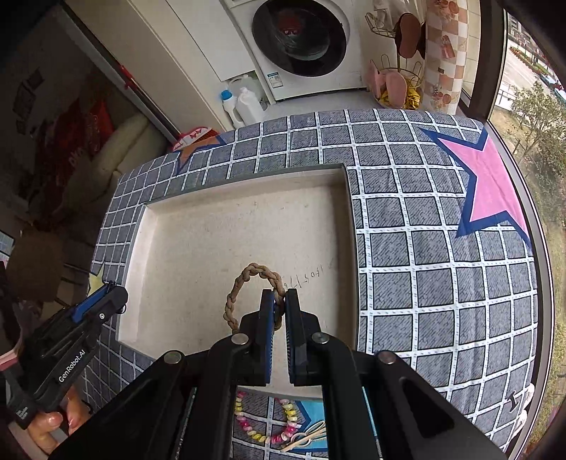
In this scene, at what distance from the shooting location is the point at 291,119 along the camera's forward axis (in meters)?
0.28

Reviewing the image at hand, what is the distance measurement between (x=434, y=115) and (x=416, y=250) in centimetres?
21.8

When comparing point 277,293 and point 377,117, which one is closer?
point 277,293

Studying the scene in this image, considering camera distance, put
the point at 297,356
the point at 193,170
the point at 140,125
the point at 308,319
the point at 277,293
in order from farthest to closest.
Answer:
the point at 140,125
the point at 193,170
the point at 277,293
the point at 308,319
the point at 297,356

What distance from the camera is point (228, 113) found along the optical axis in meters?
1.09

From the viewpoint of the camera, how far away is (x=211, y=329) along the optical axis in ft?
0.69

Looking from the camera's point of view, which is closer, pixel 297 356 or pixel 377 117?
pixel 297 356

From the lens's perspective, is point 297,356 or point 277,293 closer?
point 297,356

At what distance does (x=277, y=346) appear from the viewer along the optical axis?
0.18 meters

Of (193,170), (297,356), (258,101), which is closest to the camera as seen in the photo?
(297,356)

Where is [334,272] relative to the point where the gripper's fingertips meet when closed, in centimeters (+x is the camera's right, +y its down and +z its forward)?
(5.1, -0.8, 6.2)

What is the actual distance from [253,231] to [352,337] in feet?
0.48

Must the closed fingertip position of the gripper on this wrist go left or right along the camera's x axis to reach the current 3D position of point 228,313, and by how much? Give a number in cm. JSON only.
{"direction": "left", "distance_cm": 3.3}

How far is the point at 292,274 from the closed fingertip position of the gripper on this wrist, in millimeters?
76

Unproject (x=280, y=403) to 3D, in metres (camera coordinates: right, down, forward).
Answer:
(0.003, 0.152, 0.164)

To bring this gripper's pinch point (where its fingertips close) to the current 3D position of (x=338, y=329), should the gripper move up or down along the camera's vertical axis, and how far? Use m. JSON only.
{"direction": "down", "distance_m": 0.039}

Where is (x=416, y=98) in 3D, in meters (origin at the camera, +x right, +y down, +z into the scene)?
(0.771, -0.790, 0.817)

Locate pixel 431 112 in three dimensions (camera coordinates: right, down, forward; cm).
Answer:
(22.6, -18.9, 21.6)

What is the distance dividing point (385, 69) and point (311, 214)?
43.67 inches

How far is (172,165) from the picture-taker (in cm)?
34.8

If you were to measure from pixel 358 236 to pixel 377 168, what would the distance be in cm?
8.7

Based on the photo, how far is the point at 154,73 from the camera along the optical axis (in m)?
0.65

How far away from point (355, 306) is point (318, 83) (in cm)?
129.6

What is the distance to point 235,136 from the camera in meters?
0.31

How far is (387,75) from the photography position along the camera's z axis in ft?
2.35

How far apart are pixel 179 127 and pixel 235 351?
122.1 centimetres

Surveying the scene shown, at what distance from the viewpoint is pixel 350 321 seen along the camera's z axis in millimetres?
169
